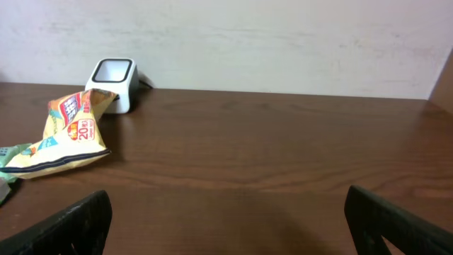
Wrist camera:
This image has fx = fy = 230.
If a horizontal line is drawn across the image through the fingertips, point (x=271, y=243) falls below it.
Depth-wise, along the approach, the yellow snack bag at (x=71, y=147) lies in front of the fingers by 191 mm.
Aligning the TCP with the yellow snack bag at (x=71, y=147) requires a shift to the left.
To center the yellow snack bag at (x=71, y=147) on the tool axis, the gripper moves 204 mm left and 80 mm down.
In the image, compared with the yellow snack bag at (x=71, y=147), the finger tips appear lower.
